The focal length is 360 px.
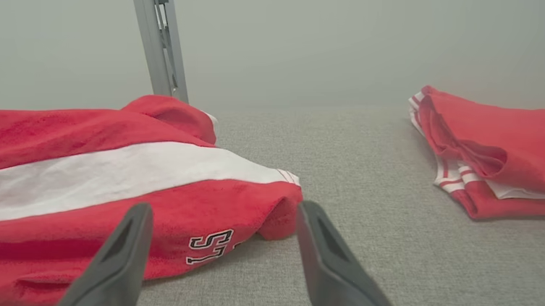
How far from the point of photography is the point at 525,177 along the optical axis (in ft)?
0.81

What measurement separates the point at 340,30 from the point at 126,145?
1.820 ft

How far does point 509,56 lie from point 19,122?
0.77 m

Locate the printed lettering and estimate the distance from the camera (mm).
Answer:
(211, 244), 203 mm

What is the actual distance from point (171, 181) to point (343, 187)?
0.458 feet

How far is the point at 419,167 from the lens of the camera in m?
0.32

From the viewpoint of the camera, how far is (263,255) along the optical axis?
0.22 metres

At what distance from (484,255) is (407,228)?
0.04 m

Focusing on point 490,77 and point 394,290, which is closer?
point 394,290

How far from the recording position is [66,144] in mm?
215

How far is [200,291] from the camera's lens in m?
0.20

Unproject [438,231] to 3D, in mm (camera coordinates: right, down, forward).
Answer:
(108, 52, 247)

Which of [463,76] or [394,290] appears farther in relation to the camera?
[463,76]

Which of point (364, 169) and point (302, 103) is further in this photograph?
point (302, 103)

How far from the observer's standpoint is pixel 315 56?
2.335 feet

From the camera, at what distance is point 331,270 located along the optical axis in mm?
80

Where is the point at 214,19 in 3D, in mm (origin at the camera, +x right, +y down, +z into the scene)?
(-110, -251, 684)

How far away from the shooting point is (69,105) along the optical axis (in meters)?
0.75
